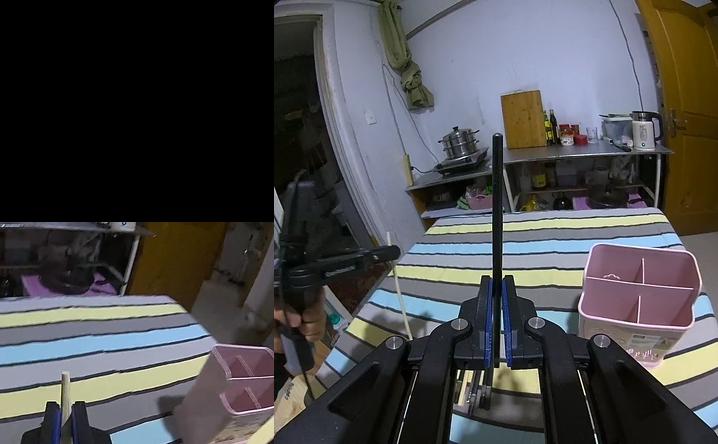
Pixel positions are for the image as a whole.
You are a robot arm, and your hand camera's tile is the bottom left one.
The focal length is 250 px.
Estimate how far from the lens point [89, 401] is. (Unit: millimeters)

Roughly 367 millimeters.

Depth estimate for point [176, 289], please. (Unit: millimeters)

Roughly 2034 millimeters.

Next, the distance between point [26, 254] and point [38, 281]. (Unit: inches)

Roughly 8 inches.

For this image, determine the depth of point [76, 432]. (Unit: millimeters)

Roughly 93 millimeters.

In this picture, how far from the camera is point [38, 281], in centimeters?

Roughly 139 centimeters.

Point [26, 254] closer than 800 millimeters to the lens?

No.

